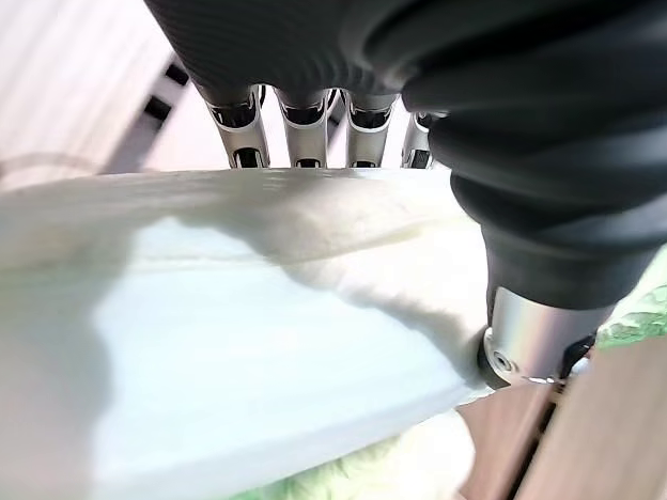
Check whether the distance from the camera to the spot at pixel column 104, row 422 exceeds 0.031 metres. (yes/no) yes
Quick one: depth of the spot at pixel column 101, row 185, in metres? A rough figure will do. 0.09 metres
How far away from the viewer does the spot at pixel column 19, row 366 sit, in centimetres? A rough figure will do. 7 centimetres
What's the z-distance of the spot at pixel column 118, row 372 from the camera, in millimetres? 79 millimetres
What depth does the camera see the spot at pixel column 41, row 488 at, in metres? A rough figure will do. 0.07 metres
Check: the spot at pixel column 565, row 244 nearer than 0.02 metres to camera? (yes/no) no
